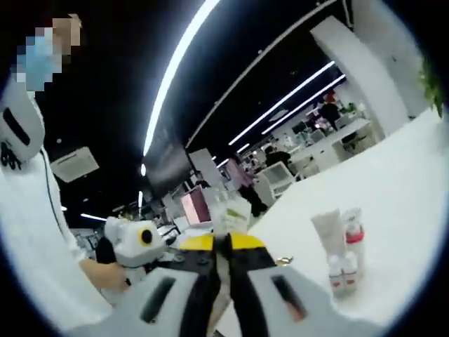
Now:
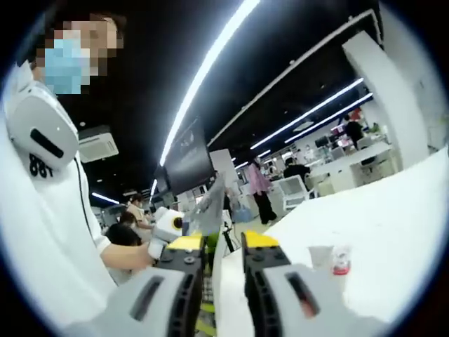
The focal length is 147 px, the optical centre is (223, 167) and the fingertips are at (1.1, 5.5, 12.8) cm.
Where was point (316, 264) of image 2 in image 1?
[324, 235]
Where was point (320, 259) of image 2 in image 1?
[328, 228]
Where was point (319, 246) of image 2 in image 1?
[324, 213]
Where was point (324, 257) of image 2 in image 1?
[332, 224]
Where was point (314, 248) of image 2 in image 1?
[319, 216]
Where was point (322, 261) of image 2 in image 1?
[331, 229]
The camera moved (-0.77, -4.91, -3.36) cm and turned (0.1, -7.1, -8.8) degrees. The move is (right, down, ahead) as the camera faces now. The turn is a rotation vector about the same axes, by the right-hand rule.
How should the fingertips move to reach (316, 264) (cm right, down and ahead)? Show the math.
Same point in image 1: (324, 235)
Lens distortion: too large to triangulate
Depth by eye ≈ 21.2 cm
Right of the camera ≈ 19.7 cm
Down from the camera ≈ 20.3 cm
From the fingertips = (right, down, depth) - fingertips = (19.7, 20.3, 21.2) - (1.1, 5.5, 12.8) = (18.6, 14.8, 8.4) cm
Would the fingertips close on that exact spot? no
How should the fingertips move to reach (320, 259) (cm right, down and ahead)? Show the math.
Same point in image 1: (328, 228)
Lens distortion: too large to triangulate
Depth by eye ≈ 20.8 cm
Right of the camera ≈ 19.9 cm
Down from the camera ≈ 18.8 cm
From the fingertips = (right, down, depth) - fingertips = (19.9, 18.8, 20.8) - (1.1, 5.5, 12.8) = (18.8, 13.3, 8.0) cm
Would the fingertips close on that exact spot? no
